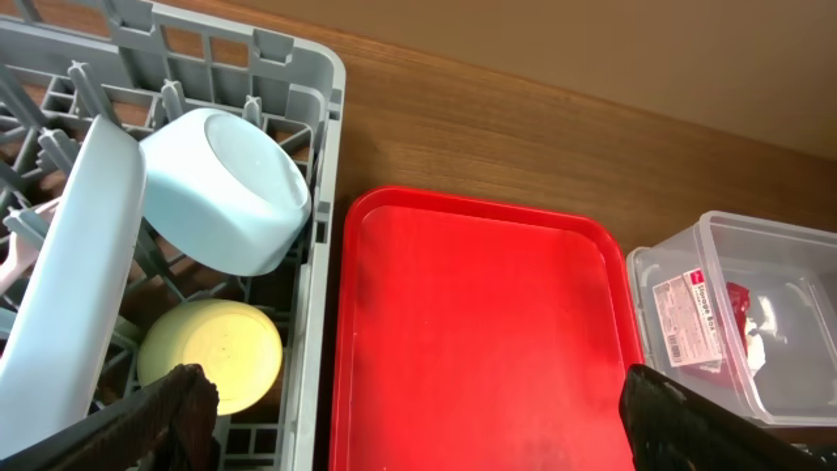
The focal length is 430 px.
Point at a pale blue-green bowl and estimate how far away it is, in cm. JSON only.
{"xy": [224, 190], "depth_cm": 23.8}
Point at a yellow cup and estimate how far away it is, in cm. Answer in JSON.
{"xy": [215, 353], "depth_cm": 21.5}
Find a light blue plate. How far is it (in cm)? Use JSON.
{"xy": [66, 288], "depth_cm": 12.0}
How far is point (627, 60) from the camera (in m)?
0.51
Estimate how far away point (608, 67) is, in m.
0.52
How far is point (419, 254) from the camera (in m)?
0.39
